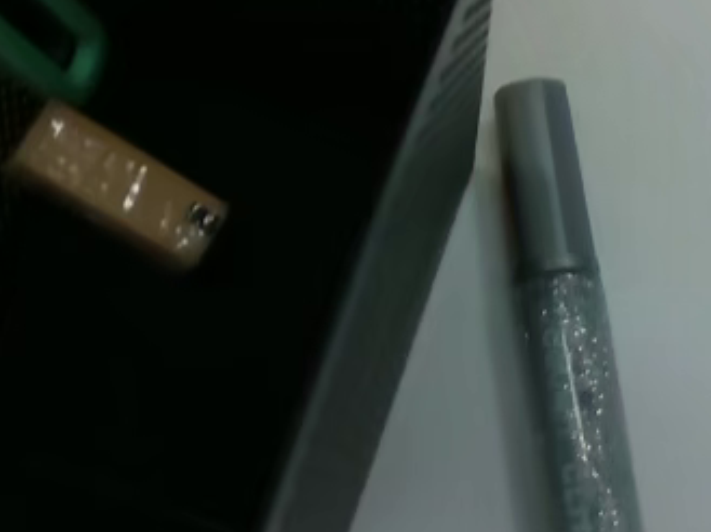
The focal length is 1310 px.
Input: Relative to the glittery grey art knife located at column 582, row 381, which way is the small tan eraser located at column 124, row 187 in the photo: right or left?
Output: left
Input: Would the robot find the small tan eraser located at column 124, row 187 too wide for its fingers, which open to 3 cm?
Output: No.
